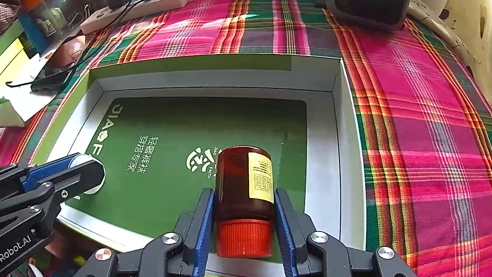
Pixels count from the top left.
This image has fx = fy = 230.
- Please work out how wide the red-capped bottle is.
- 2.6 centimetres
